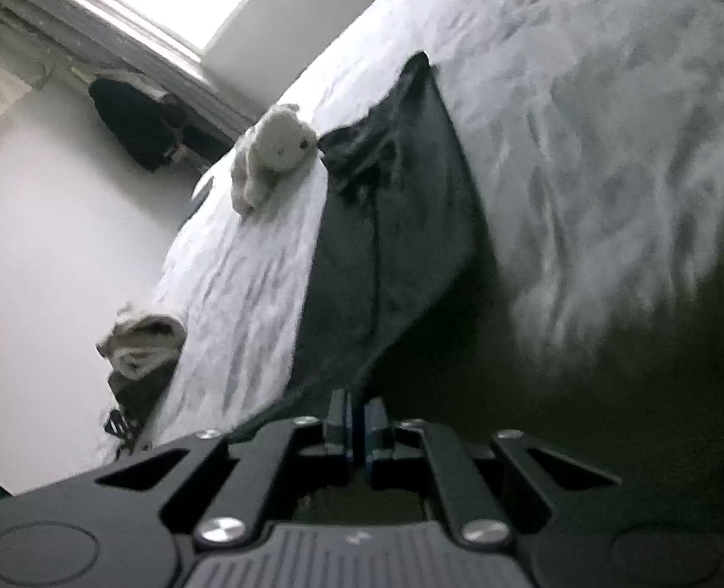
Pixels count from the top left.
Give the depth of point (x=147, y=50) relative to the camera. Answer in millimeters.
Approximately 2219 millimeters
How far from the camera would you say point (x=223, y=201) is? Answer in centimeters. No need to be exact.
Approximately 135 centimeters
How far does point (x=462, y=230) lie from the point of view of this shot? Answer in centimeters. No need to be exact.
Approximately 35 centimeters
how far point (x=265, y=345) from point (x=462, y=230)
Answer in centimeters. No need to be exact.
Approximately 29 centimeters
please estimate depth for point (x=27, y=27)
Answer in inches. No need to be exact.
Approximately 78 inches
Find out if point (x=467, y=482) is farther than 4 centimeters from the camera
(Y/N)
Y
